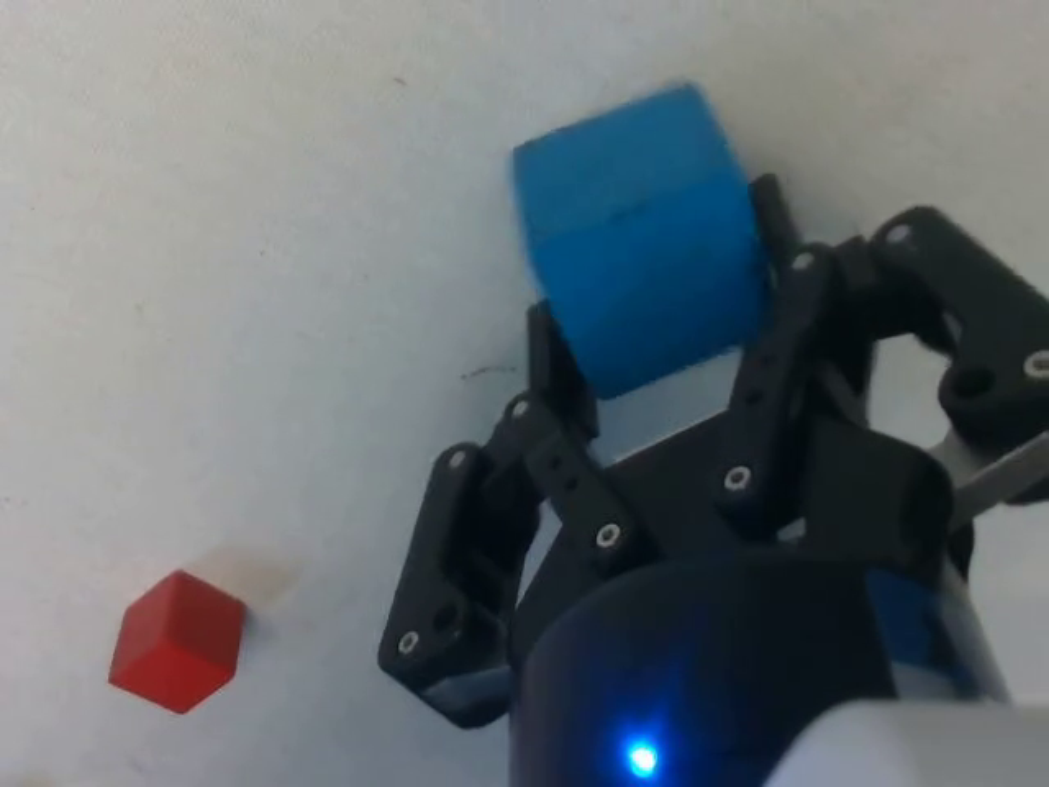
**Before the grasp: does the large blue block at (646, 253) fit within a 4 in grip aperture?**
yes

